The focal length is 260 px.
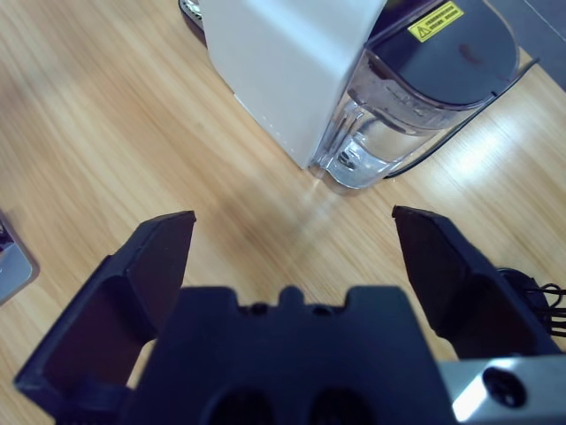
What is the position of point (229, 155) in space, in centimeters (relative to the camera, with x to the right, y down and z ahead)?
(-7.0, -8.0, 29.9)

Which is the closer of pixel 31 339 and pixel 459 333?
pixel 459 333

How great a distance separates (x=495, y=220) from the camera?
325mm

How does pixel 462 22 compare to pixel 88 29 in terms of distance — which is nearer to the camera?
pixel 462 22

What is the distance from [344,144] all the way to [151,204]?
0.205 metres

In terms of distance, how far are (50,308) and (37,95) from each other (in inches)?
9.26

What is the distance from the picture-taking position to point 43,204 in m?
0.262

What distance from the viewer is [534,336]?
5.9cm

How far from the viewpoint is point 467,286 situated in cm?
7.6

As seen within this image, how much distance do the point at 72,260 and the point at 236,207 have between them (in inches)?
6.59

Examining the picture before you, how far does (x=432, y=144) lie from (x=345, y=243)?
17.7 centimetres

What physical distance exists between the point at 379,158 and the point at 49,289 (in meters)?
0.326

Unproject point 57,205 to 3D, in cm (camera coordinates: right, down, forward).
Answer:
(-23.6, -2.0, 26.3)

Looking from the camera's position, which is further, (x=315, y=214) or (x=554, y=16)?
(x=554, y=16)

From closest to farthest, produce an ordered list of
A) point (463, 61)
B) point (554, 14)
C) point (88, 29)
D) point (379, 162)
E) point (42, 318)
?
point (463, 61), point (379, 162), point (42, 318), point (88, 29), point (554, 14)

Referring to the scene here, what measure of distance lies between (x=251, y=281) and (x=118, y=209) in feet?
0.511

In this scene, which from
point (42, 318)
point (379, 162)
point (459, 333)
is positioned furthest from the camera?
point (42, 318)

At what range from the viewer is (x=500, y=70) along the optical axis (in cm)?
15.3

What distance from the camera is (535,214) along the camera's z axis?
1.097ft

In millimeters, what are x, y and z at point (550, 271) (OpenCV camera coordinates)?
(326, 57, 321)

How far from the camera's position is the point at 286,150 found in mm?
302

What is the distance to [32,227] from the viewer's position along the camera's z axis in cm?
25.6

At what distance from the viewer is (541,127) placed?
1.201 feet
